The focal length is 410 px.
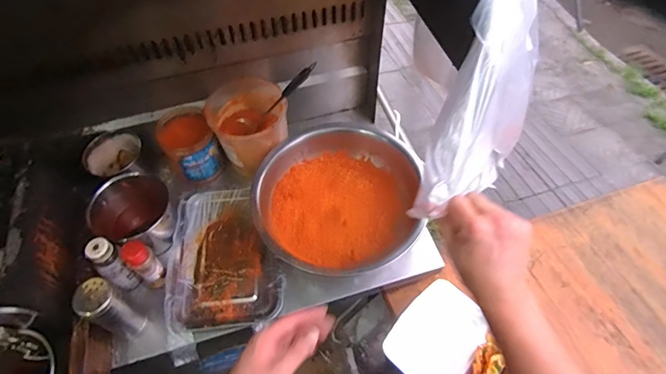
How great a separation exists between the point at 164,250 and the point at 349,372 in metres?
0.830

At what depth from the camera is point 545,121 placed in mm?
2347

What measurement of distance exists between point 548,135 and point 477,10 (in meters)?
2.075

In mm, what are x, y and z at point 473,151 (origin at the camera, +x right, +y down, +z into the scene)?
(162, -41, 472)

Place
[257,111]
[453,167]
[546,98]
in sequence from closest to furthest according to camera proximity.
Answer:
1. [453,167]
2. [257,111]
3. [546,98]

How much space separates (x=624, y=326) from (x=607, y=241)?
0.189m

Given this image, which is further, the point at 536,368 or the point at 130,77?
the point at 130,77

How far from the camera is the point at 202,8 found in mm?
732

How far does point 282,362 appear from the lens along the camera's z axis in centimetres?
44.9

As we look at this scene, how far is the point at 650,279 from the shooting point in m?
0.830

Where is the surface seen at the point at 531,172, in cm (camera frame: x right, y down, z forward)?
(101.5, -7.3, 210.1)

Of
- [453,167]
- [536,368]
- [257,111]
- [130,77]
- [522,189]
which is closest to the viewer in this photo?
[536,368]

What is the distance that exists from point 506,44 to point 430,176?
17.1 cm

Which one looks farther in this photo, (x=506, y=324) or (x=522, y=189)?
(x=522, y=189)

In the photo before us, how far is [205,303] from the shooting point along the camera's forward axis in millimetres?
789

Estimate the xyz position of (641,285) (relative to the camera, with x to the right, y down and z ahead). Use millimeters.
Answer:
(629, 201, 836)

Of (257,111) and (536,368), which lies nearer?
(536,368)

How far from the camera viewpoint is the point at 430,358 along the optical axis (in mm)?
721

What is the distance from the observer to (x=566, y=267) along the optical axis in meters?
0.868

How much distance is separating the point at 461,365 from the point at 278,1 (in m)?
0.738

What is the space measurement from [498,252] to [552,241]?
59.2 centimetres

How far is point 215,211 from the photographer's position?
900mm

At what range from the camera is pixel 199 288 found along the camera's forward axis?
2.644ft
